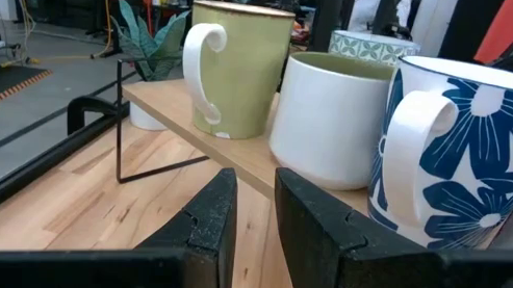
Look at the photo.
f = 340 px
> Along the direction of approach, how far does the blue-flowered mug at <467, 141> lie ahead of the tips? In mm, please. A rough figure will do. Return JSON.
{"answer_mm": 54}
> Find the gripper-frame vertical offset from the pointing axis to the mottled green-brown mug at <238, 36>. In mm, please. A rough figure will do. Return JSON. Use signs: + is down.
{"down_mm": -28}
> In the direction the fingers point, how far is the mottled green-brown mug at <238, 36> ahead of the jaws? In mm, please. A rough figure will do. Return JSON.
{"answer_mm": 195}
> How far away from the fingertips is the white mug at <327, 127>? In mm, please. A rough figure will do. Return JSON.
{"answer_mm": 142}
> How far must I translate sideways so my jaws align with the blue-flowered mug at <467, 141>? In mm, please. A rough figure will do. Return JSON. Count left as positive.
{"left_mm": -108}
